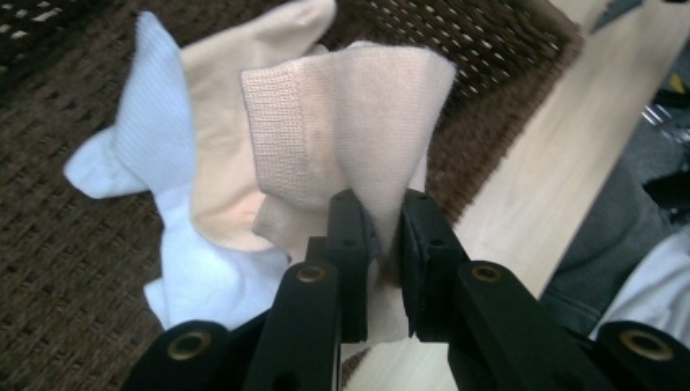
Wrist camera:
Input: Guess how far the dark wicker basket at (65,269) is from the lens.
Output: About 8.8 inches.
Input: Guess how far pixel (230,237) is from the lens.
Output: About 8.4 inches.
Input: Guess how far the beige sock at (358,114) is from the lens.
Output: About 3.3 inches.
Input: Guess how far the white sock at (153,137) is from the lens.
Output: About 8.4 inches.
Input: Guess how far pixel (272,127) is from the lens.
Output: About 3.6 inches.
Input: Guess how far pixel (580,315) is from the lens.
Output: About 15.5 inches.
